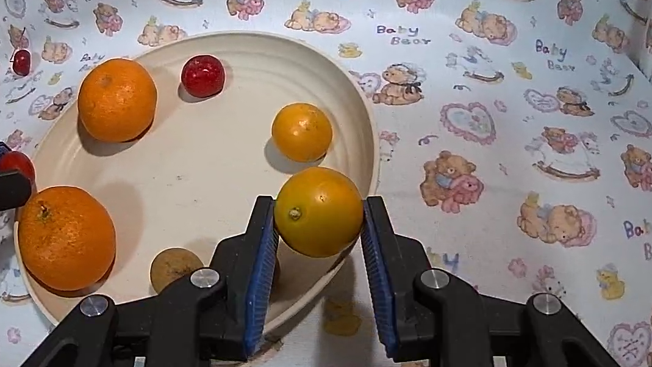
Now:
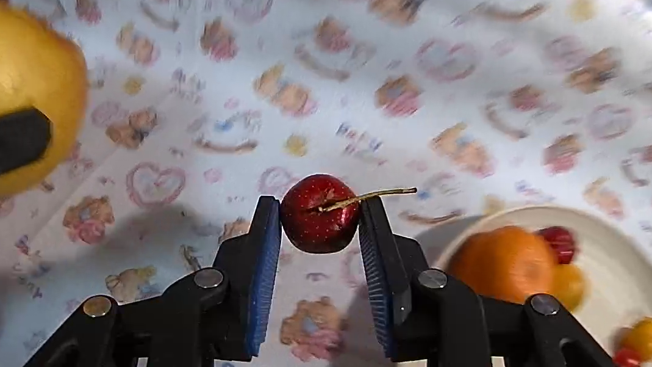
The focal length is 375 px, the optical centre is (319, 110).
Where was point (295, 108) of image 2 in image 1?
[63, 58]
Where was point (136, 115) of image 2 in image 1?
out of view
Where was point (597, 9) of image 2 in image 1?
out of view
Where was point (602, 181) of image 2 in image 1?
[307, 6]
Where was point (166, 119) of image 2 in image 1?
out of view
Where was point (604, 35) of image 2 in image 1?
out of view
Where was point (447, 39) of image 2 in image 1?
out of view
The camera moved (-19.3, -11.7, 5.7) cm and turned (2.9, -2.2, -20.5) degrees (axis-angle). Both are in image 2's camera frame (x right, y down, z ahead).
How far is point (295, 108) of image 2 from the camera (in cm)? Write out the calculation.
Same point in image 1: (63, 58)
Lens distortion: too large to triangulate
Depth ~ 25.8 cm
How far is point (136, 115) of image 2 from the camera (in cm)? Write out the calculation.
Same point in image 1: out of view, so can't triangulate
Depth ~ 23.5 cm
